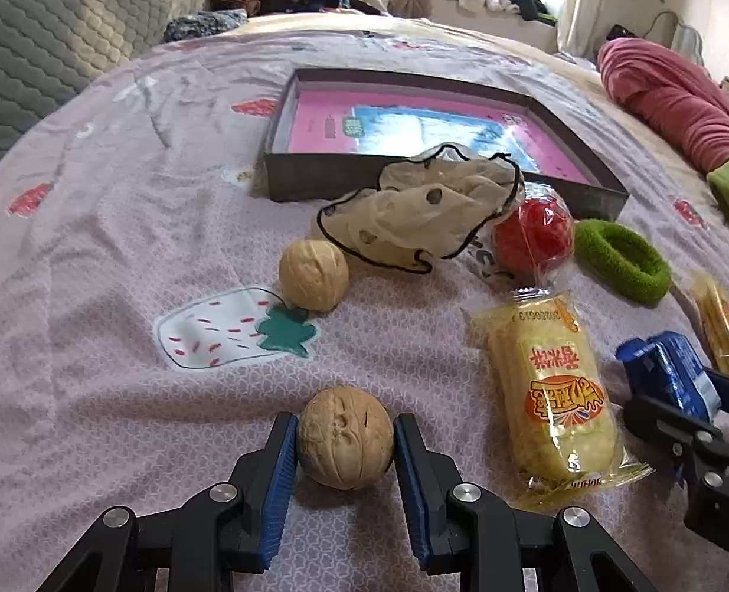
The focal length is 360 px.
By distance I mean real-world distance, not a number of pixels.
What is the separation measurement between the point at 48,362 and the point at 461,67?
65.6 cm

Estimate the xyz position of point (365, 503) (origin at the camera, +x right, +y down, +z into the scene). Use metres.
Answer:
(0.001, 0.070, 0.110)

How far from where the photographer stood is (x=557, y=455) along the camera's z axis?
4.07 inches

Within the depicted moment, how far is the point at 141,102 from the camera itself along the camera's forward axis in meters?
0.367

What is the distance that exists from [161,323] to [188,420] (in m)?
0.053

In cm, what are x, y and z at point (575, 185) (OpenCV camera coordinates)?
(16.6, -9.1, 24.5)

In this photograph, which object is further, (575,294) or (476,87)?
(476,87)

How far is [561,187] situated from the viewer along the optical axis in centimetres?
24.7

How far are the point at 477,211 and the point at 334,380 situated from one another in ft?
0.312

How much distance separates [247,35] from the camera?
0.643m

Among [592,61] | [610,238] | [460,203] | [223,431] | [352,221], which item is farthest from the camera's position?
[592,61]

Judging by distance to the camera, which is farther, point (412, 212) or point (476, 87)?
point (476, 87)

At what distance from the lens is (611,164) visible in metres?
0.350

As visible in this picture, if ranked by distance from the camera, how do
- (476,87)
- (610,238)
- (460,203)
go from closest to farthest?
(460,203) < (610,238) < (476,87)

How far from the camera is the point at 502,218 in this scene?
0.159 metres

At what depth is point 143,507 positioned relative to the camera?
0.097m

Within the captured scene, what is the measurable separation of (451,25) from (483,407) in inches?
114.99

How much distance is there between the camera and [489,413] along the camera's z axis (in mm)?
137

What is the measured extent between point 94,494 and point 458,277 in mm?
203

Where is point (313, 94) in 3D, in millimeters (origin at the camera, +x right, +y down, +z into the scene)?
(-55, -233, 372)

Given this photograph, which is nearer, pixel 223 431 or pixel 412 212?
pixel 223 431

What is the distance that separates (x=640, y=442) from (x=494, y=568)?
0.425 feet

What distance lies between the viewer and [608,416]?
0.113 m
